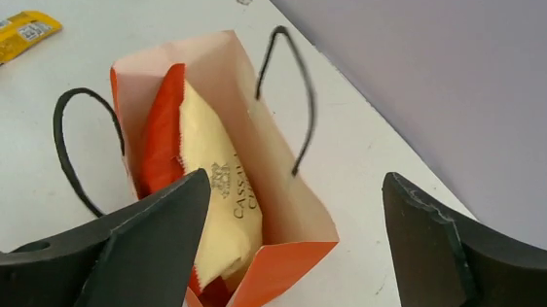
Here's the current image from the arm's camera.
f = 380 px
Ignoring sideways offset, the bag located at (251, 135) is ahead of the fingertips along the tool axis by 16.2 centimeters.
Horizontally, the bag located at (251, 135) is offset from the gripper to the left.
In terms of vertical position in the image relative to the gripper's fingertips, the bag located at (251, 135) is further up.
